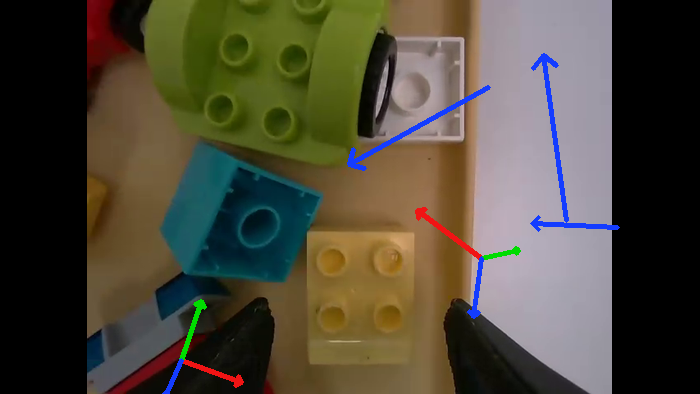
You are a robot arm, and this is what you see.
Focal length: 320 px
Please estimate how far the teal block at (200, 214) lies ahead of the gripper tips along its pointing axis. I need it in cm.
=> 0.6 cm
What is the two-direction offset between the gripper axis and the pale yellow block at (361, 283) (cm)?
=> right by 0.1 cm / up by 0.8 cm
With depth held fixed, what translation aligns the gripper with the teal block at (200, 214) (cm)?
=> left by 4.3 cm / up by 3.1 cm
